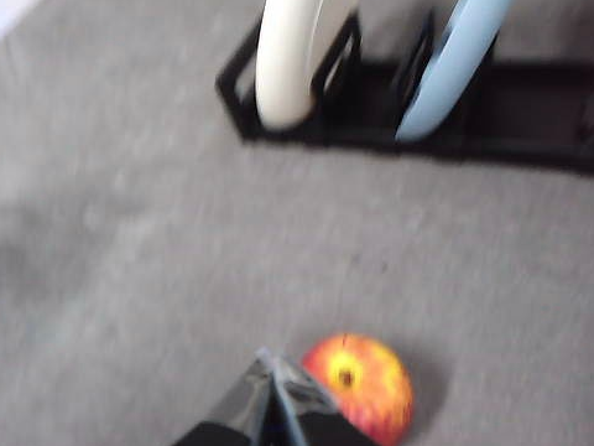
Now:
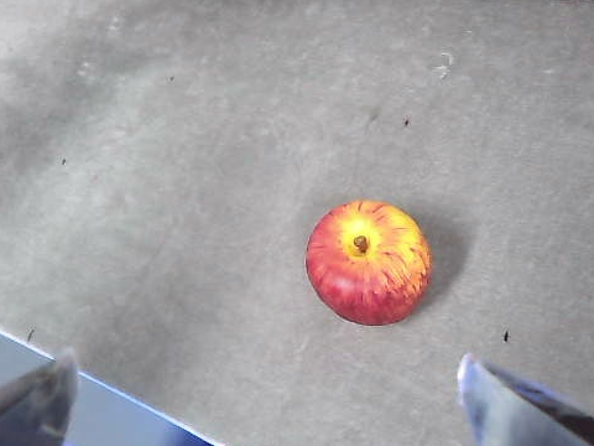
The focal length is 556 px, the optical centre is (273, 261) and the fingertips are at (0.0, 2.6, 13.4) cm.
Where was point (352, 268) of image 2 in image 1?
[338, 399]
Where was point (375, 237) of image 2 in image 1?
[359, 371]
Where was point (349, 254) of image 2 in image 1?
[335, 386]
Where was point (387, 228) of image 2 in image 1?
[371, 363]
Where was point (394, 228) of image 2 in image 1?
[377, 364]
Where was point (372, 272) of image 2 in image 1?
[357, 404]
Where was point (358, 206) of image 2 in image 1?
[342, 341]
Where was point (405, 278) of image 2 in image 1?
[389, 410]
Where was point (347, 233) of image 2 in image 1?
[332, 367]
